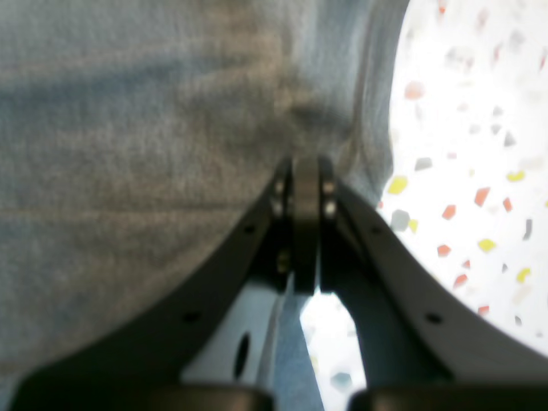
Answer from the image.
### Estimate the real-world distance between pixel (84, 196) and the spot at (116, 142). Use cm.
3.5

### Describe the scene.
A dark gripper points down at a wrinkled, grey-blue piece of fabric. The fabric lies on a white surface speckled with red, yellow and grey flecks.

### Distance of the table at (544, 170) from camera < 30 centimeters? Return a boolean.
true

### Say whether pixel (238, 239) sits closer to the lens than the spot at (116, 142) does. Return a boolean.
true

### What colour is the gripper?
Black.

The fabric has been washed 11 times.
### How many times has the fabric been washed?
The fabric has been washed 11 times.

